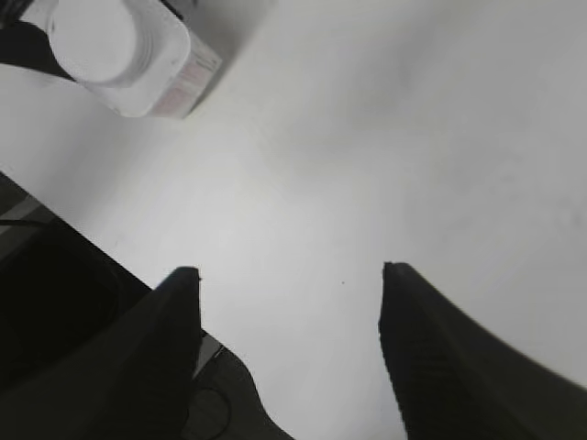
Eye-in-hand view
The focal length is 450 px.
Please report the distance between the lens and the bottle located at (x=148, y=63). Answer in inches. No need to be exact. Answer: 8 inches
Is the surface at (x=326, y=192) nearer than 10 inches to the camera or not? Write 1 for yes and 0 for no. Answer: 0
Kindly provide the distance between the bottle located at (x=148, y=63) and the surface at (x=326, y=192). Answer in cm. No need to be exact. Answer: 16 centimeters
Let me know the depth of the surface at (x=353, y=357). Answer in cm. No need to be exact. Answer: 34 centimeters
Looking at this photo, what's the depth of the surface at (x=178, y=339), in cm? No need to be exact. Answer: 10 centimeters
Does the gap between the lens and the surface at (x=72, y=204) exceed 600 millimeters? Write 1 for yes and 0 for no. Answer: 0
